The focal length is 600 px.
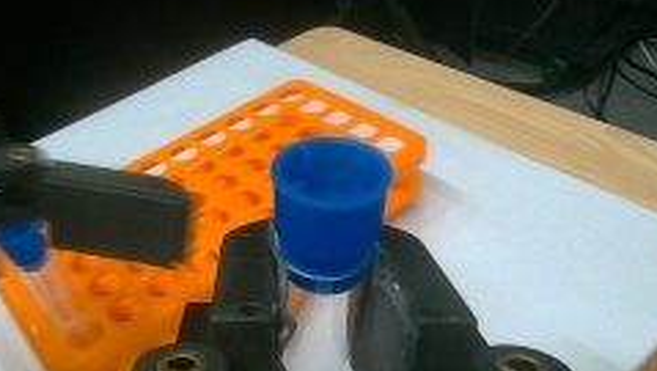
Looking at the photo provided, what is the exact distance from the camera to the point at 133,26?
1.176m

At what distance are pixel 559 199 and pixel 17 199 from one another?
0.325 metres

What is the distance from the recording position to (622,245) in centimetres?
35.1

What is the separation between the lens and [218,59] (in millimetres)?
574

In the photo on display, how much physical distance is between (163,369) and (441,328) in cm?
3.3

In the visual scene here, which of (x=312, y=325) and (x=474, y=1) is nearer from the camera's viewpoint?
(x=312, y=325)

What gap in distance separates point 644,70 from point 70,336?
180.8 cm

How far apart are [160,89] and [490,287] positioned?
1.139 ft

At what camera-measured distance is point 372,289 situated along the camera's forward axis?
8.5cm

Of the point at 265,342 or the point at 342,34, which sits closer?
the point at 265,342

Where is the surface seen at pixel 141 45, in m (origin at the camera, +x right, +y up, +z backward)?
(-0.380, 0.284, -1.204)

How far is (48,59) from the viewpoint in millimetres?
1021

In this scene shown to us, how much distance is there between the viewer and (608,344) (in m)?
0.299

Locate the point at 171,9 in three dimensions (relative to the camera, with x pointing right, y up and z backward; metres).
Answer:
(-0.329, 0.366, -1.255)

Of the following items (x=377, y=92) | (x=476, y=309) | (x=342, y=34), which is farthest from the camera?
(x=342, y=34)

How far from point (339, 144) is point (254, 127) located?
320 millimetres

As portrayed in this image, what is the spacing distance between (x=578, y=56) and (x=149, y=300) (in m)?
1.565

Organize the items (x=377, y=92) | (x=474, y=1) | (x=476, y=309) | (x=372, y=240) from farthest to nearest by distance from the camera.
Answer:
(x=474, y=1)
(x=377, y=92)
(x=476, y=309)
(x=372, y=240)

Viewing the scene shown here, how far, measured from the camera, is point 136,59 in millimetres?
1200

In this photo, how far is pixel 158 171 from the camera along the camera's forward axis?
1.222ft

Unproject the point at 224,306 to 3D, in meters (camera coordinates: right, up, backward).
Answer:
(-0.013, -0.015, -0.073)

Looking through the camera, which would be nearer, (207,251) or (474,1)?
(207,251)

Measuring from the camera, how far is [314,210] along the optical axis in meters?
0.065
